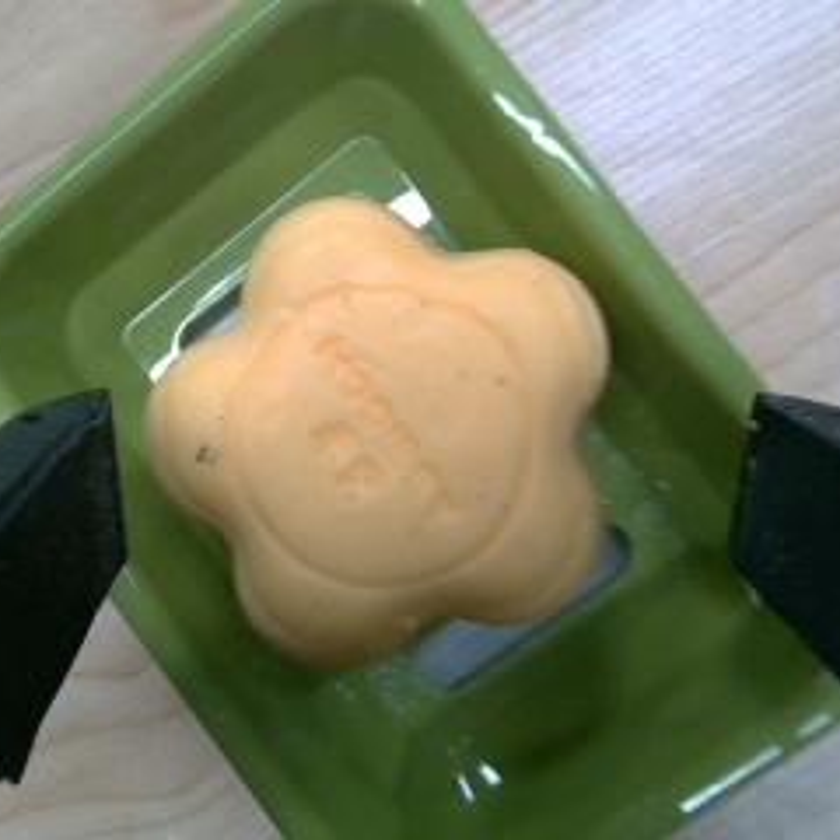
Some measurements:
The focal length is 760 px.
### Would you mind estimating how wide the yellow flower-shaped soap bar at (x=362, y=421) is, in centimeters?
5 centimeters

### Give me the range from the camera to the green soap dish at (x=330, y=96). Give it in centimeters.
13 centimeters

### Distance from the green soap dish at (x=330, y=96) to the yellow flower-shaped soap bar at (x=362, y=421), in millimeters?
62 millimeters

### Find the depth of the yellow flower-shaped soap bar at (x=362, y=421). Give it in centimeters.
9 centimeters

